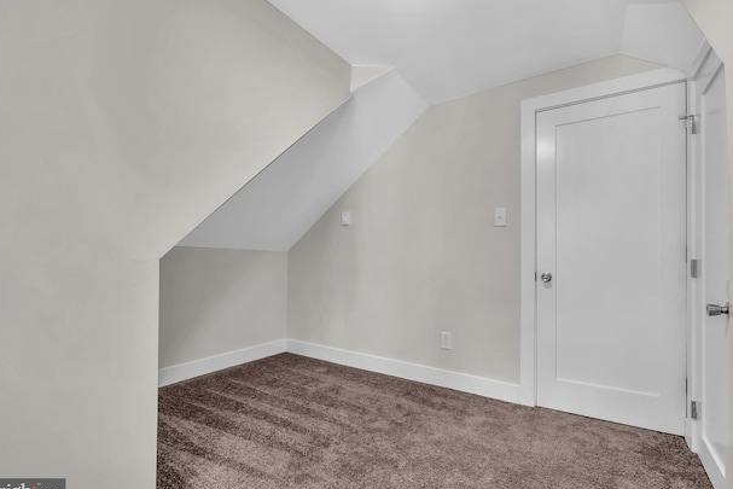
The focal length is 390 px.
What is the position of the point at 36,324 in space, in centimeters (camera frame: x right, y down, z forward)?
(-97, 23, 115)

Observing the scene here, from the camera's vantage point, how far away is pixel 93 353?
4.20ft

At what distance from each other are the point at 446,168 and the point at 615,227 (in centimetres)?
115

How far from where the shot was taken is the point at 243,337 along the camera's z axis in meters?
3.43

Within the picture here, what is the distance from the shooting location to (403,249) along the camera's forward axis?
309cm

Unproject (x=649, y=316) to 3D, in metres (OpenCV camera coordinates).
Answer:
(1.56, 0.40, 2.14)

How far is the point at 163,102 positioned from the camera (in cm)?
144

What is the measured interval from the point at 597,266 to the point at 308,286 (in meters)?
2.37

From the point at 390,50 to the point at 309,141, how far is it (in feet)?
2.64

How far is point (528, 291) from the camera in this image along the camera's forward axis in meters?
2.50

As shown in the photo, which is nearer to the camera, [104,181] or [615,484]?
[104,181]

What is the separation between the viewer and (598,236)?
7.53ft

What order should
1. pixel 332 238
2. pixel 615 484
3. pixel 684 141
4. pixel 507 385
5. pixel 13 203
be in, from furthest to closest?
pixel 332 238 > pixel 507 385 > pixel 684 141 > pixel 615 484 > pixel 13 203

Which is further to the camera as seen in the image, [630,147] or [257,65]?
[630,147]

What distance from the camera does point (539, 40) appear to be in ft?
7.07

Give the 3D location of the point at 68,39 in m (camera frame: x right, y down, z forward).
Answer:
(-0.90, -0.62, 1.19)

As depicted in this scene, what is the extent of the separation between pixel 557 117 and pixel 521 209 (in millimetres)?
602

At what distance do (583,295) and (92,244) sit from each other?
2466 mm

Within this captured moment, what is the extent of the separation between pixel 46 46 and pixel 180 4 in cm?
51

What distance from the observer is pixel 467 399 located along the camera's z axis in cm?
262

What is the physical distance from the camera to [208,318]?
3166mm

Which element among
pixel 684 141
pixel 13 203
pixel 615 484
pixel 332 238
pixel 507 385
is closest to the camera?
pixel 13 203

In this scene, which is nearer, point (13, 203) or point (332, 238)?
point (13, 203)
